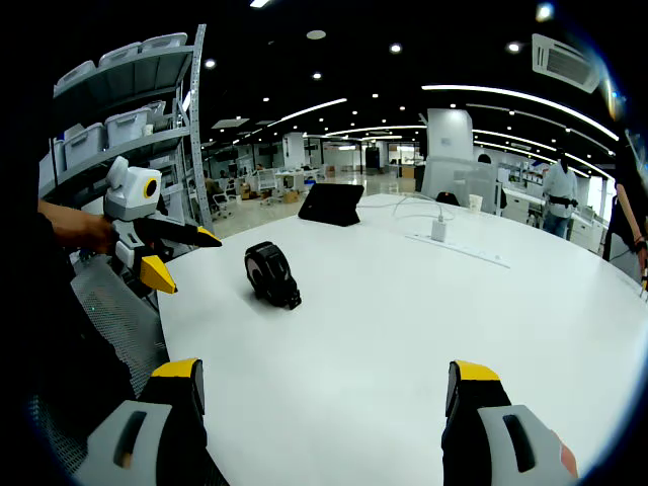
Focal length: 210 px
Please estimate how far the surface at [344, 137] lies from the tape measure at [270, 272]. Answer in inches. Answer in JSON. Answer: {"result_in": 221.1}
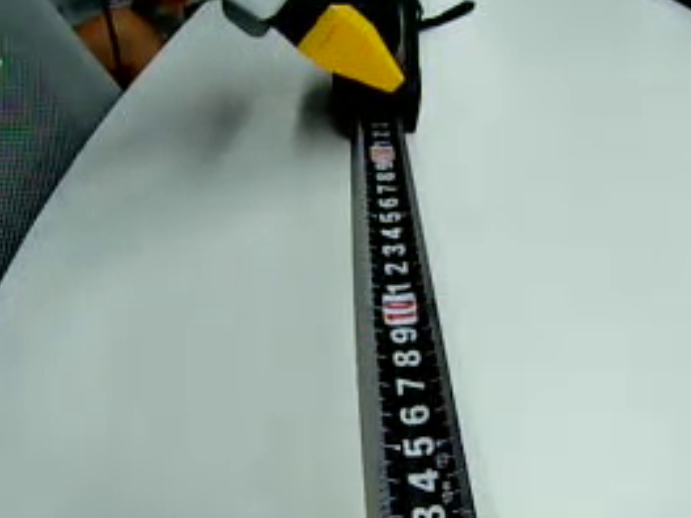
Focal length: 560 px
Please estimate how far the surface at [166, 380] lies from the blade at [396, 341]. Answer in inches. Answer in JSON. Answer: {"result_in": 3.2}
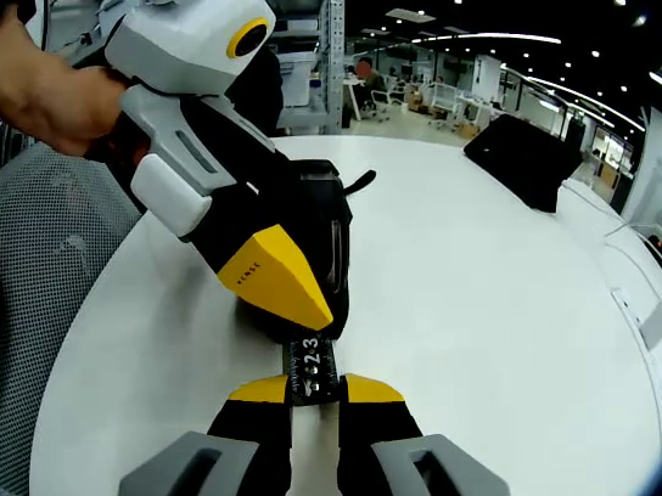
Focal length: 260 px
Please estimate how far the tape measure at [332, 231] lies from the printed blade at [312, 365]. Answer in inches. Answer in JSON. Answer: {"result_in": 2.5}
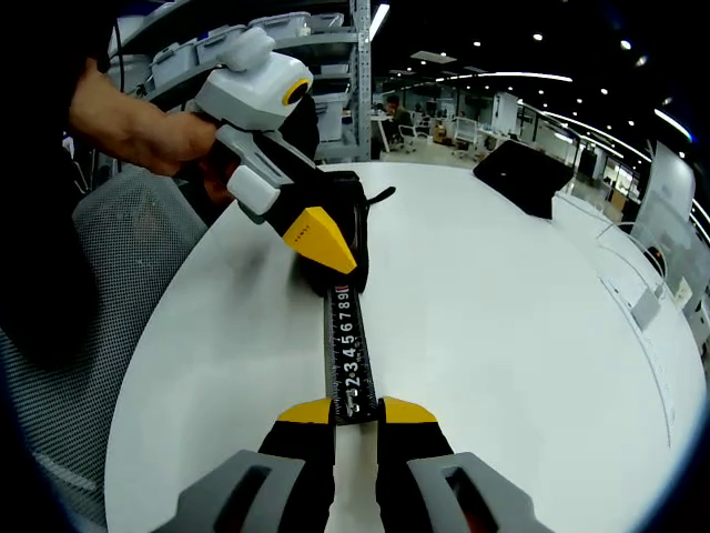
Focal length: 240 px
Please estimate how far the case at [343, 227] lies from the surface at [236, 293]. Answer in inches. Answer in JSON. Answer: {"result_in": 4.5}
